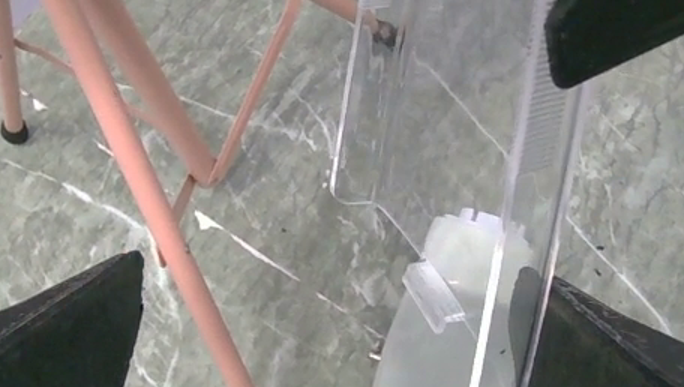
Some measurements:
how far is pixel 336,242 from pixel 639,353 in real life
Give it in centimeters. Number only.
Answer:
36.6
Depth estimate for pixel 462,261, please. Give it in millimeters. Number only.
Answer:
226
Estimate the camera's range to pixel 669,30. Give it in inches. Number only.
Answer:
3.3
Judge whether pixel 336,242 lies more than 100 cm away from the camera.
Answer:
no
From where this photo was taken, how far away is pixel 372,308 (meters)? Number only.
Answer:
0.428
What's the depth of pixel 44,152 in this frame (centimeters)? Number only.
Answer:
52.5
